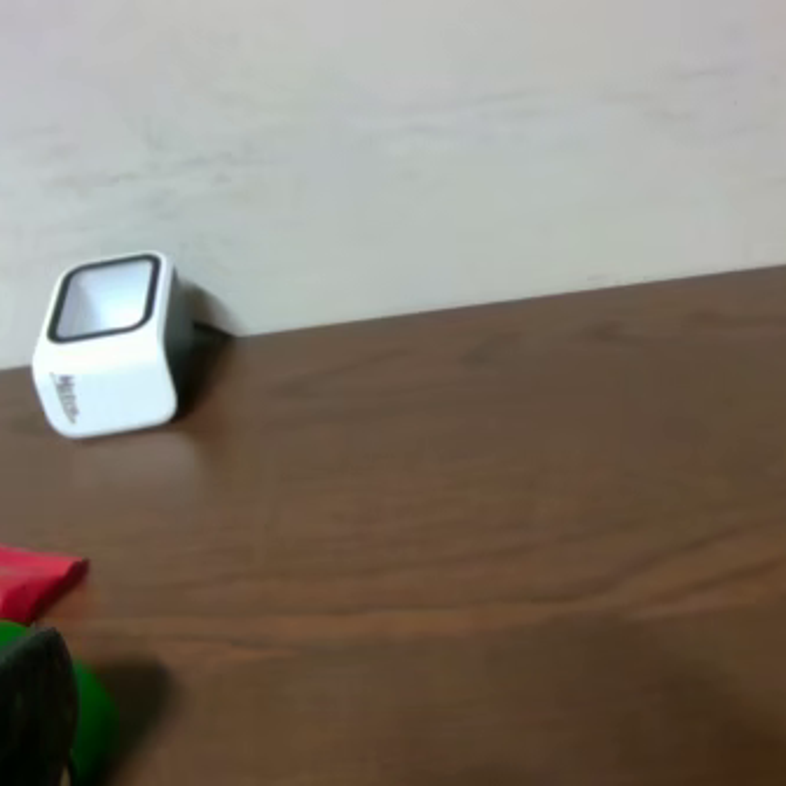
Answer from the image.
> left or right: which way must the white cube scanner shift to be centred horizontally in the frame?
Right
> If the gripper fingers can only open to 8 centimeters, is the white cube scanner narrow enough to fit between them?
No
